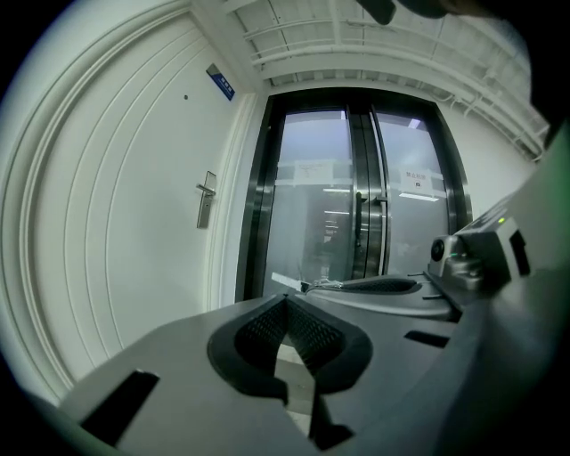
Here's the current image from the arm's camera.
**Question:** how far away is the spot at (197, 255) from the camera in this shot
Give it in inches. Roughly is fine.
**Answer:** 26in

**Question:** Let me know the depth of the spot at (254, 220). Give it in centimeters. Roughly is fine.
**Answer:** 105cm

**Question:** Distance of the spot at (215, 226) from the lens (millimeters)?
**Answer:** 751mm

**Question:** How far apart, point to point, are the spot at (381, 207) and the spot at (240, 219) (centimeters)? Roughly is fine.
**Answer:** 105cm

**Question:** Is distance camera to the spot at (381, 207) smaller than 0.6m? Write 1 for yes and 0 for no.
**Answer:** 0

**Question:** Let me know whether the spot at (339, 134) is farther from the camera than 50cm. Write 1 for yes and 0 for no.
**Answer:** 1

